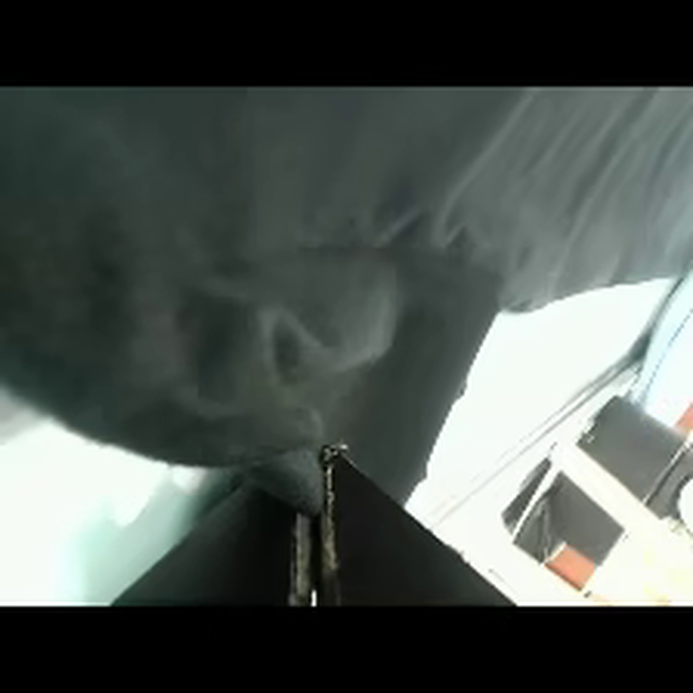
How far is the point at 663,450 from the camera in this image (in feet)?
2.00

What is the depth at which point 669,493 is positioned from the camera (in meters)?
0.61

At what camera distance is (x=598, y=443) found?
0.63 meters

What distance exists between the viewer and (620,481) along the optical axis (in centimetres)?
61.4

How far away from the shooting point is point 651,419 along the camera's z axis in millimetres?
627

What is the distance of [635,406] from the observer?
0.64 meters

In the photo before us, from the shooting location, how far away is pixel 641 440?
0.62 m
